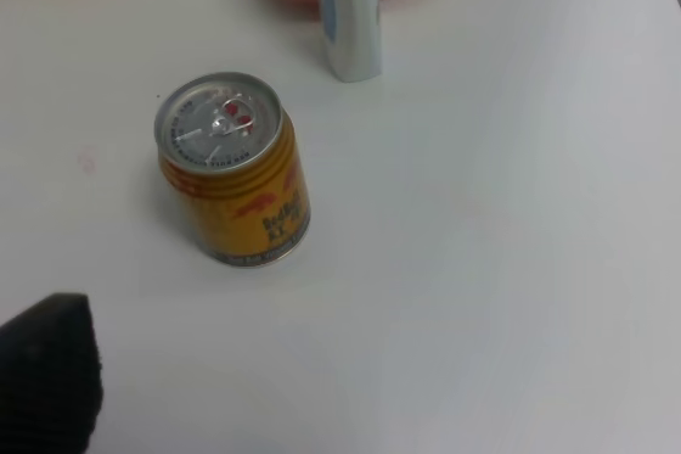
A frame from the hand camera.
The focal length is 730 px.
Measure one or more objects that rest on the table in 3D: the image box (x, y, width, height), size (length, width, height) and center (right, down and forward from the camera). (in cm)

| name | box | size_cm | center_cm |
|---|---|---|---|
| gold beverage can | [154, 73, 156, 194] | [6.2, 6.0, 8.6] | [-5.1, -2.4, 37.8] |

